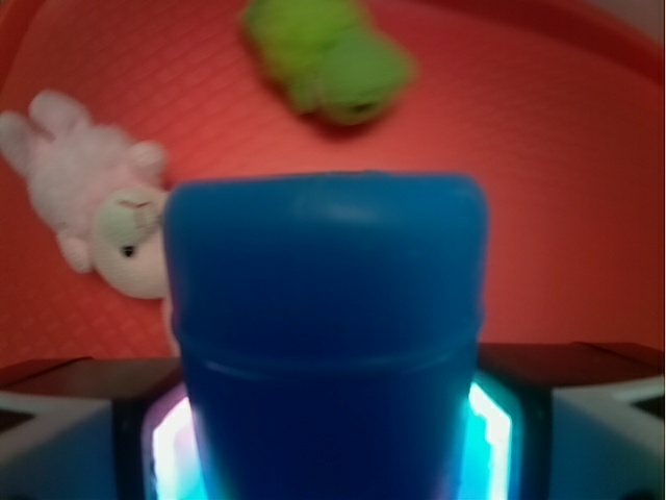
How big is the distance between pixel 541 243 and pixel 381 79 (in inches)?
4.34

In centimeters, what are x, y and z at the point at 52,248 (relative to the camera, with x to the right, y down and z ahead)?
(-11.7, -0.3, 14.5)

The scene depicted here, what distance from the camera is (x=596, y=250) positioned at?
0.552ft

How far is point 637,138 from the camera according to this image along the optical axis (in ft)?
0.58

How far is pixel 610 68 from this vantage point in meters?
0.18

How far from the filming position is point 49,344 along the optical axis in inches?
5.57

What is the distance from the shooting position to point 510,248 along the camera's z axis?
0.531 ft

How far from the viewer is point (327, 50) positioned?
0.14m

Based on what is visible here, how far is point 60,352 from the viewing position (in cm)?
14.2

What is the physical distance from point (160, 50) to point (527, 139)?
0.19 metres

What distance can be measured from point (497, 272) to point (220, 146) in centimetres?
14.2

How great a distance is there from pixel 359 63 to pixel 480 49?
0.08m

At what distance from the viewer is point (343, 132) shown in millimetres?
160

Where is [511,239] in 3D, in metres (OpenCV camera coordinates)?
(0.094, -0.008, 0.162)

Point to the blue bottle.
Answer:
(326, 292)
